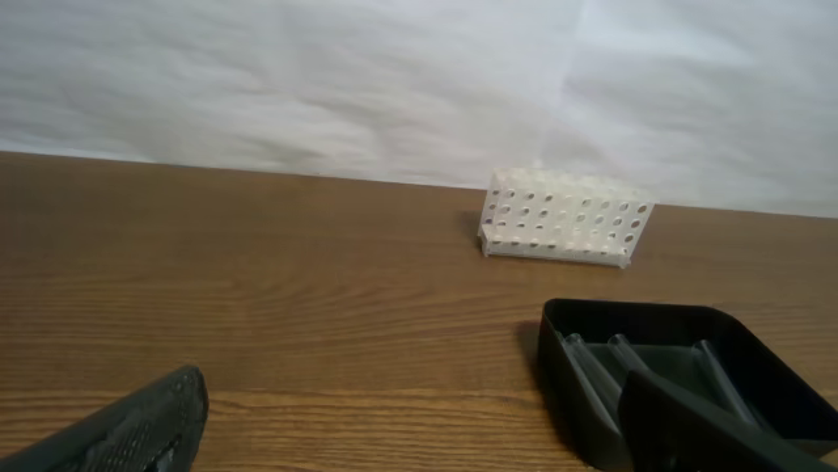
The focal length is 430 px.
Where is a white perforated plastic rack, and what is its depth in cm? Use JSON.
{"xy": [563, 216], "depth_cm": 48.2}
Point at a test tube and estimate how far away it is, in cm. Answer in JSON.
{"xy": [726, 392], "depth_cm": 34.6}
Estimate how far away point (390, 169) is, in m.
0.631
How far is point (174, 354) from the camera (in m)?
0.312
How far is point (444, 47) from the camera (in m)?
0.547
